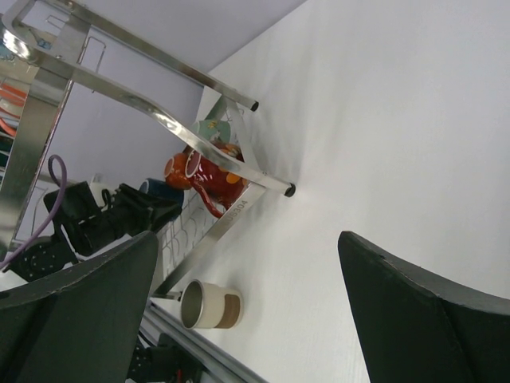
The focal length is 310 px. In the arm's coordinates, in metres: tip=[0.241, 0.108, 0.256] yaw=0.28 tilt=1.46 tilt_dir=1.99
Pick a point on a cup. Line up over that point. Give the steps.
Cup: at (209, 306)
Spot straight below the gripper: (458, 300)
Gap right in the picture ≈ -0.325 m
Gap up in the picture ≈ 0.033 m
Picture right, in the arm's axes = (cos(yaw), sin(yaw)) = (cos(0.28), sin(0.28)) = (0.961, 0.276)
Picture up, in the arm's axes = (-sin(yaw), cos(yaw)) = (-0.276, 0.961)
Move = gap right · picture right + gap up · picture up = -0.325 · (0.961, 0.276) + 0.033 · (-0.276, 0.961) = (-0.321, -0.058) m
Goal = tip + move = (0.241, 0.108) + (-0.321, -0.058) = (-0.080, 0.050) m
Length of the move = √((-0.321)² + (-0.058)²) = 0.326 m
Lined up before the move (within 0.02 m)? 0.326 ≥ 0.02, so no
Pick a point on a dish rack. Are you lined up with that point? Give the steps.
Dish rack: at (57, 63)
Spot straight below the gripper: (458, 300)
Gap right in the picture ≈ -0.210 m
Gap up in the picture ≈ 0.248 m
Picture right, in the arm's axes = (cos(yaw), sin(yaw)) = (cos(0.28), sin(0.28)) = (0.961, 0.276)
Picture up, in the arm's axes = (-sin(yaw), cos(yaw)) = (-0.276, 0.961)
Move = gap right · picture right + gap up · picture up = -0.210 · (0.961, 0.276) + 0.248 · (-0.276, 0.961) = (-0.270, 0.180) m
Goal = tip + move = (0.241, 0.108) + (-0.270, 0.180) = (-0.029, 0.288) m
Length of the move = √((-0.270)² + 0.180²) = 0.324 m
Lined up (within 0.02 m)? 0.324 ≥ 0.02, so no
